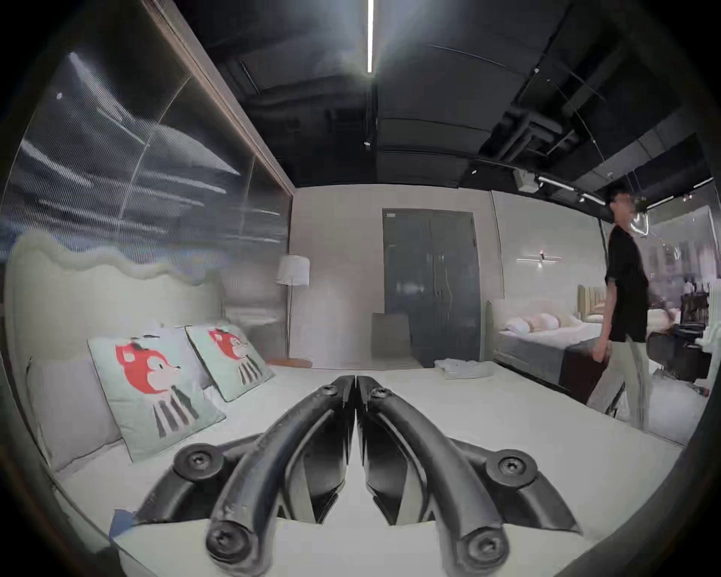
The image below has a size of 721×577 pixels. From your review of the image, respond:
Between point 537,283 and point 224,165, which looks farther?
point 537,283

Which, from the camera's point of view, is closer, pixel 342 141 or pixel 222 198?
pixel 222 198

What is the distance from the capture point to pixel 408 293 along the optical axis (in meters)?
2.911

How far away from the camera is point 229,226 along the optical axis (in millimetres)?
1565

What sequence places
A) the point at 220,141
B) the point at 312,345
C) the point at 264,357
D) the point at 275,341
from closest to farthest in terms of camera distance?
1. the point at 220,141
2. the point at 264,357
3. the point at 275,341
4. the point at 312,345

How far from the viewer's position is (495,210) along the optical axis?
2920 mm

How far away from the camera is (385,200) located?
3020mm

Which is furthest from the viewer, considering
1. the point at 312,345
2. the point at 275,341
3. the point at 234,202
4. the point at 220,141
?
the point at 312,345

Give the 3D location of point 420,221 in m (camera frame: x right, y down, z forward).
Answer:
(0.872, -0.994, 2.979)

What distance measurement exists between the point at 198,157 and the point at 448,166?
9.470ft

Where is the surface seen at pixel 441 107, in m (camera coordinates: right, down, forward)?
(0.783, -1.748, 1.481)

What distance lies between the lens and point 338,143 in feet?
10.212

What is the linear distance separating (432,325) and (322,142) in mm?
3519

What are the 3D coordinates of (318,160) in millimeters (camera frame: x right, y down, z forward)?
(-711, -2154, 3132)

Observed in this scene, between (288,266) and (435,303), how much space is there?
2006 millimetres

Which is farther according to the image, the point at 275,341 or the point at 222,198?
the point at 275,341

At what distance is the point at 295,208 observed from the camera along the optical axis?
3076mm

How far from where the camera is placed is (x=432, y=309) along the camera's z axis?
2881mm

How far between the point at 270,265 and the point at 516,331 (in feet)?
10.621

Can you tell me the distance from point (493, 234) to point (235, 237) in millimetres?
3487

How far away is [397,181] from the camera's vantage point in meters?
2.985

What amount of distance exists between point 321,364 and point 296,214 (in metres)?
2.260

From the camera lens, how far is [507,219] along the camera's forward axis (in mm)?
2897
